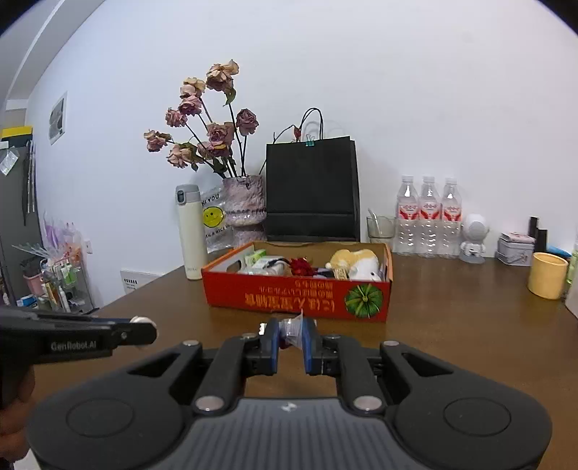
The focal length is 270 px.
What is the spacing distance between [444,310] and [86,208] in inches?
70.86

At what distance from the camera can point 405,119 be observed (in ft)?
2.089

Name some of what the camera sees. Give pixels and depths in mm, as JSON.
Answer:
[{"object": "orange box", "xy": [296, 294], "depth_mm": 423}]

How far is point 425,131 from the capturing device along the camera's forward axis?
62.6 cm

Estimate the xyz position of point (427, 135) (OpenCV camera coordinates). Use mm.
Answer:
(387, -354, 628)

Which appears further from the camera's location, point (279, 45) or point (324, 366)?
point (279, 45)

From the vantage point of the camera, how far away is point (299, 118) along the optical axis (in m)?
0.741

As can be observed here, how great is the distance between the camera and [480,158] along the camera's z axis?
0.588m

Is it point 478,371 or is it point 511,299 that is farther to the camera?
point 511,299

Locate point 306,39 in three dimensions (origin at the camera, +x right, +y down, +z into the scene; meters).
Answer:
(0.052, -0.701, 0.639)

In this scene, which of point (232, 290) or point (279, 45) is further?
point (279, 45)

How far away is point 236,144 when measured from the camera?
2.329 feet

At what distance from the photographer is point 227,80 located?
0.503 m

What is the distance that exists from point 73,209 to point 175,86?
1183 mm

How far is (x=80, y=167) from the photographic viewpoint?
1215 millimetres

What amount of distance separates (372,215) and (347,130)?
26.3cm

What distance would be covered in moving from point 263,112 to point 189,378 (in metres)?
0.868

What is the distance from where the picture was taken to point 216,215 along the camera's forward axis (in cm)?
86.4
